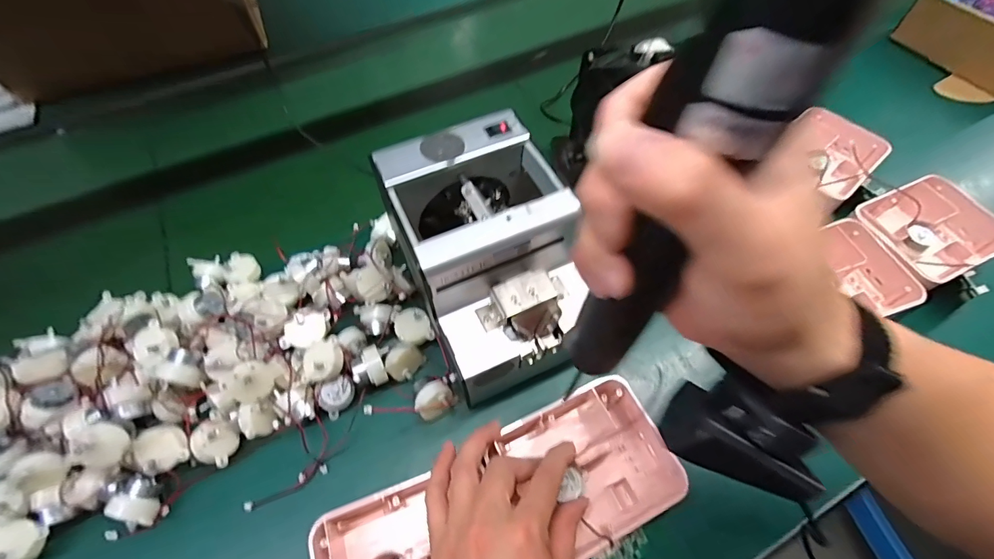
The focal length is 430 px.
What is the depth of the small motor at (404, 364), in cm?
38.9
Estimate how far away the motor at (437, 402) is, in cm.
37.5
